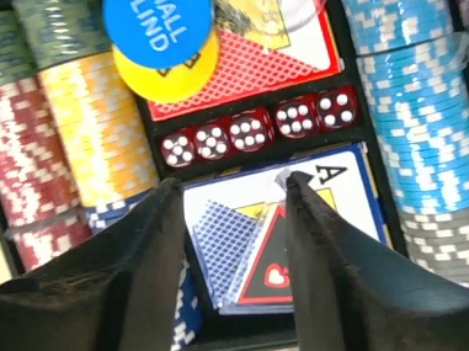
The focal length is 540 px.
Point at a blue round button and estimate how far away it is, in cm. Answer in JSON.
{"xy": [158, 6], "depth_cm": 23.1}
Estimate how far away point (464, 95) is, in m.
0.212
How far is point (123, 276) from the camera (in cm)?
7.9
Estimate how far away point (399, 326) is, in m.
0.047
